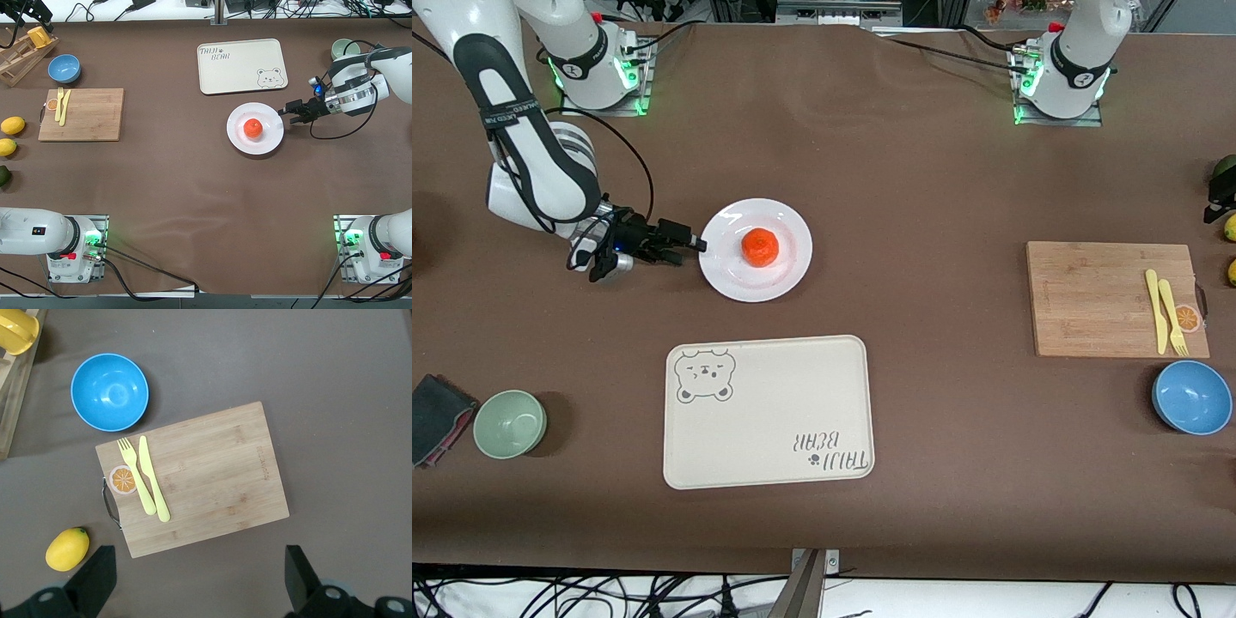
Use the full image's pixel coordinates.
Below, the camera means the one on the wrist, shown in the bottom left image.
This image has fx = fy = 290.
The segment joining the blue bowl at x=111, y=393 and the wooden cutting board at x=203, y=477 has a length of 23.6 cm.
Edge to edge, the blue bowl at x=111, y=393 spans 13.6 cm.
